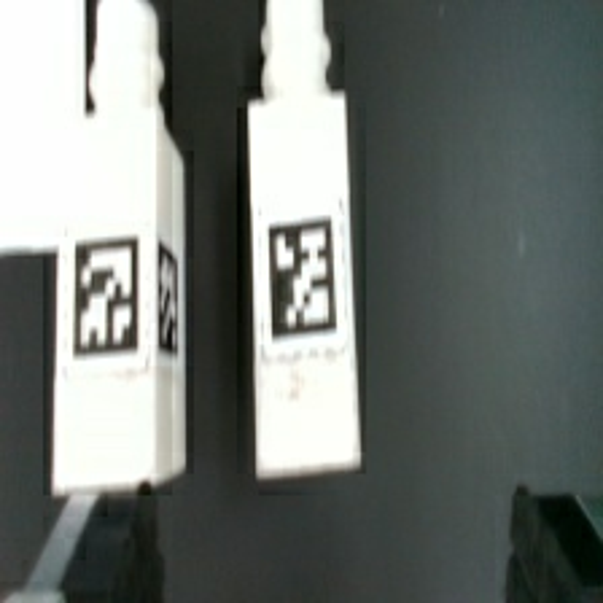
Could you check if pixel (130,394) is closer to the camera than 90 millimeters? nope
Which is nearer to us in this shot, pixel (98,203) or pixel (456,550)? pixel (98,203)
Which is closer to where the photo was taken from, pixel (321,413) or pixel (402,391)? pixel (321,413)
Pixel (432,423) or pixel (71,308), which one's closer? pixel (71,308)
